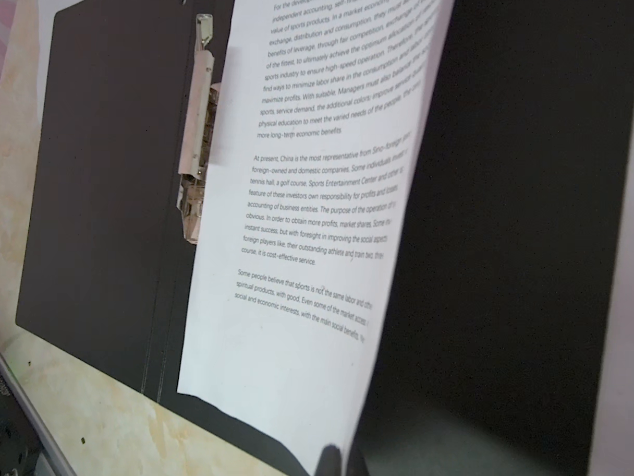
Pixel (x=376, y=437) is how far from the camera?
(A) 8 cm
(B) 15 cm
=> (B)
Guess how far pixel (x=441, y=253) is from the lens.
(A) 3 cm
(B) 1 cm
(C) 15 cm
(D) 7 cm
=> (C)
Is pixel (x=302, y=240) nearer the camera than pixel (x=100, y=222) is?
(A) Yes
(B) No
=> (A)
